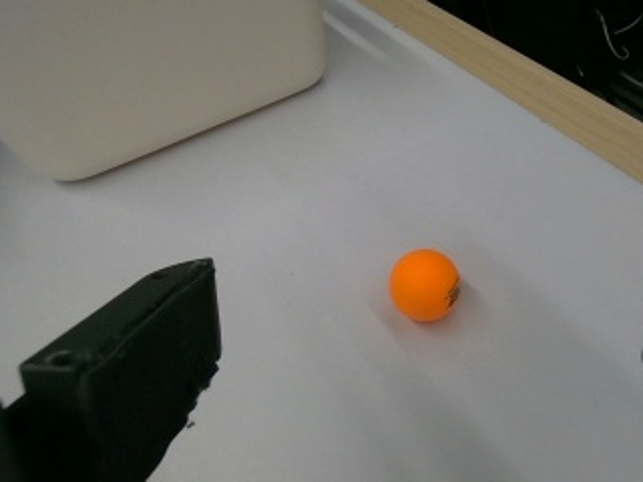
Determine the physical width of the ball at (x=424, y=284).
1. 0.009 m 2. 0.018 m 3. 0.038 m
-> 3. 0.038 m
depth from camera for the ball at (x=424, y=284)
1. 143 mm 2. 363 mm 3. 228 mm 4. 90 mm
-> 3. 228 mm
